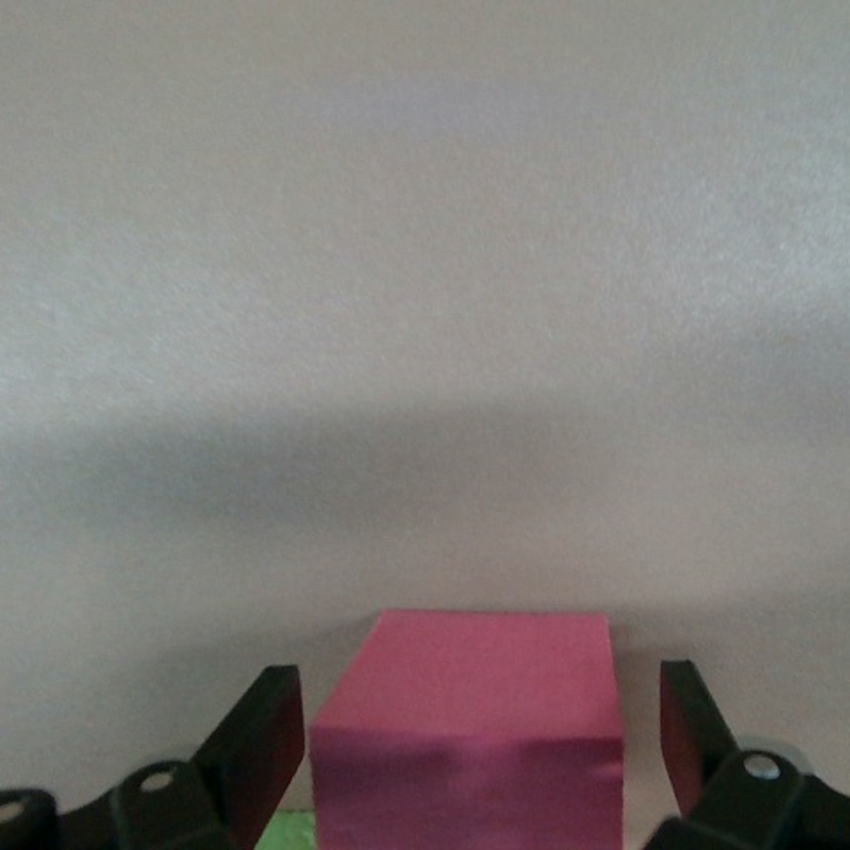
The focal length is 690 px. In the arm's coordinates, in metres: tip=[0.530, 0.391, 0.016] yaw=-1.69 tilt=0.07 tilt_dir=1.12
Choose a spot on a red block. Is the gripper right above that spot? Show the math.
Red block: at (468, 730)
Spot straight below the gripper: (483, 677)
Gap right in the picture ~ 0.001 m
Gap up in the picture ~ 0.006 m, after correcting for the viewing angle (in raw pixels, the point is below the landing spot)
Picture right, in the arm's axes = (cos(yaw), sin(yaw)) = (cos(-1.69), sin(-1.69)) = (-0.119, -0.993)
Picture up, in the arm's axes = (-sin(yaw), cos(yaw)) = (0.993, -0.119)
Move = gap right * picture right + gap up * picture up = 0.001 * (-0.119, -0.993) + 0.006 * (0.993, -0.119) = (0.006, -0.002) m
Target = tip + move = (0.530, 0.391) + (0.006, -0.002) = (0.536, 0.389) m
Length of the move = sqrt(0.006**2 + (-0.002)**2) = 0.006 m
Lined up (within 0.02 m)? 0.006 < 0.02, so yes
